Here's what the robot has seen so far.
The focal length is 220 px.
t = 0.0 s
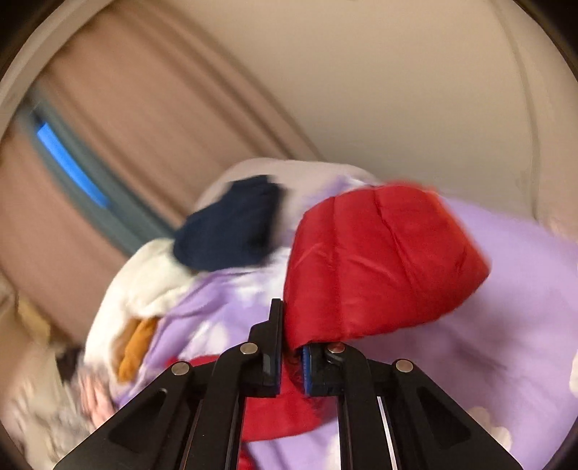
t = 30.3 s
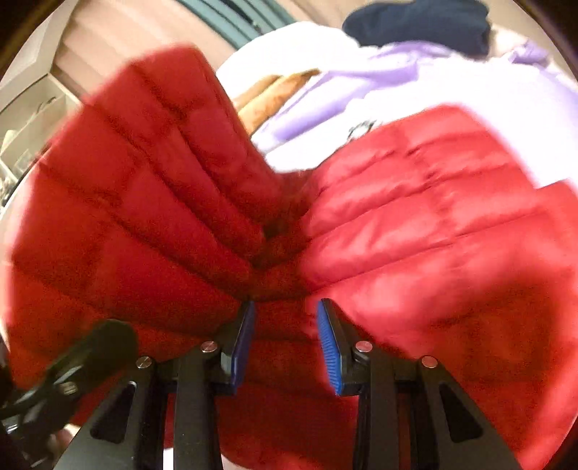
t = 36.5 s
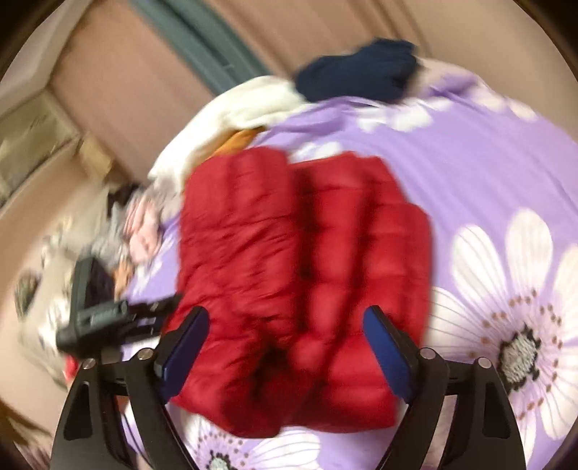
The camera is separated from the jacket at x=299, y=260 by 0.151 m.
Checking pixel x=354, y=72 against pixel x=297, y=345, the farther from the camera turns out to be pixel x=354, y=72.
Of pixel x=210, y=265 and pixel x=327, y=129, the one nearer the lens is pixel x=210, y=265.
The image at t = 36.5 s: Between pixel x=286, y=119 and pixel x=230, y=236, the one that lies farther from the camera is pixel x=286, y=119.
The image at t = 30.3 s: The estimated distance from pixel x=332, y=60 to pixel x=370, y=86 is 0.096 m.
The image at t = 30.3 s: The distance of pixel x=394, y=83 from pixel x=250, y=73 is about 0.315 m.
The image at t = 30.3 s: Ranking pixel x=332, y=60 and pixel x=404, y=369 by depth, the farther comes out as pixel x=332, y=60.
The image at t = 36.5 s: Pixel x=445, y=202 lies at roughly 0.202 m from the camera.
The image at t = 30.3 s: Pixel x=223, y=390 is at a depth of 0.062 m.
